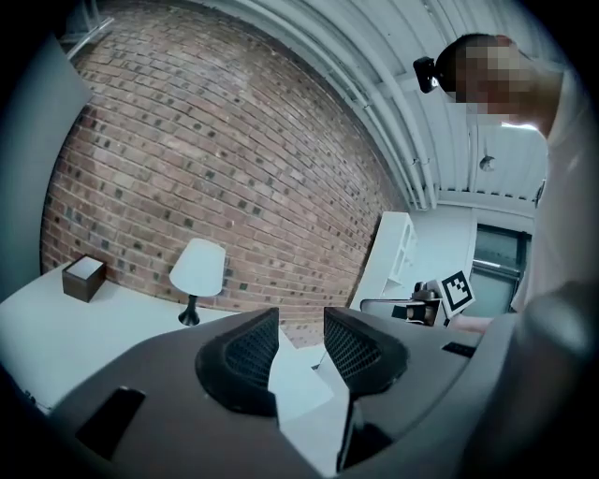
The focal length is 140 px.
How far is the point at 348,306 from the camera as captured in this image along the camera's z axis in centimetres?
142.4

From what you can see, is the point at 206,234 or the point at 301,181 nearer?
the point at 206,234

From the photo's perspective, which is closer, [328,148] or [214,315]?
[214,315]

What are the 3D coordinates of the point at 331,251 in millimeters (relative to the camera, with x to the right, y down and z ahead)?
(247, 102, 1092)

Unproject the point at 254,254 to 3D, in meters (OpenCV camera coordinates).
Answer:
(-0.252, 0.091, 0.743)

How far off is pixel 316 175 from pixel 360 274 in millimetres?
1123

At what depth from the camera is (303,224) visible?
89.3cm

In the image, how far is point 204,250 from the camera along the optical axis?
46.1cm

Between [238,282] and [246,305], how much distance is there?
169 mm

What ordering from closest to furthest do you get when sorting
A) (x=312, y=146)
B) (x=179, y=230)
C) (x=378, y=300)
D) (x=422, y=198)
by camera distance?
(x=378, y=300) < (x=179, y=230) < (x=312, y=146) < (x=422, y=198)

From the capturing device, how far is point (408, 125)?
2.789 feet

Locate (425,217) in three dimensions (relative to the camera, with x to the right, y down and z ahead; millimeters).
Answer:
(2046, -341, 1855)

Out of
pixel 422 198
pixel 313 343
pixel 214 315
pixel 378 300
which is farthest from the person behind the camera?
pixel 422 198

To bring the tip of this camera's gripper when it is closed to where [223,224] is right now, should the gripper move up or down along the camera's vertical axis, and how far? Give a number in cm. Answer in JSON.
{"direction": "up", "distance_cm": 11.7}

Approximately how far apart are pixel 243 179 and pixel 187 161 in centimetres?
27.6

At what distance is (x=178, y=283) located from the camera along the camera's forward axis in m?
0.391

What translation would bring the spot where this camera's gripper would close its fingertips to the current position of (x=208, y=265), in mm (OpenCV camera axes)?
(-352, 48, 357)

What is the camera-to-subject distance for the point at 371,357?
0.058m

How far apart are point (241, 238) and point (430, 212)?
272.1 cm

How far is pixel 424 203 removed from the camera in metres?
1.704

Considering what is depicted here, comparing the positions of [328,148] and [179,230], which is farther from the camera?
[328,148]

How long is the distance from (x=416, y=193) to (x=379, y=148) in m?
0.991

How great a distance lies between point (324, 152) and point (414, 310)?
1006mm

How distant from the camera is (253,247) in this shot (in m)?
0.732

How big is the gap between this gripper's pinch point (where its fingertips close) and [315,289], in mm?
1027

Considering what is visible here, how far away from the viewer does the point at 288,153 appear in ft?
2.444

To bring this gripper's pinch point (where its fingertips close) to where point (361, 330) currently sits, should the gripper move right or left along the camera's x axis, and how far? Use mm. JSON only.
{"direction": "right", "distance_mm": 28}
